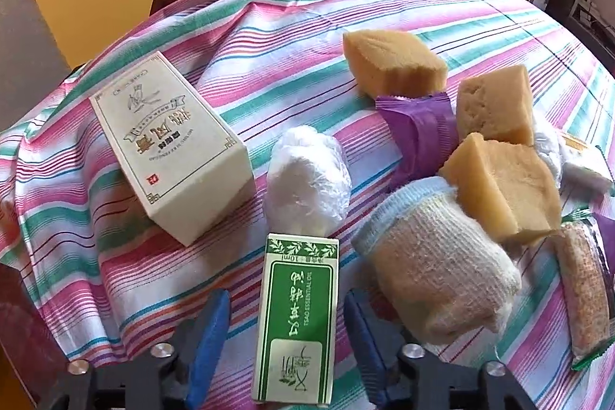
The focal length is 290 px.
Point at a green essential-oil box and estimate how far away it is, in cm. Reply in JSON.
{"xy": [297, 317], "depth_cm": 10.6}
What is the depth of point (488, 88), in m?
0.147
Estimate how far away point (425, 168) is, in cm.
14.6
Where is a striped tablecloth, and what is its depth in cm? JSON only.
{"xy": [293, 26], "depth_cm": 23.9}
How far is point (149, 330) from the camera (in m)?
0.124
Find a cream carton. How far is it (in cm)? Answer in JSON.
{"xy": [169, 150], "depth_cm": 11.6}
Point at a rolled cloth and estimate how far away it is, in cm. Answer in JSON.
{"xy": [431, 265], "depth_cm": 10.3}
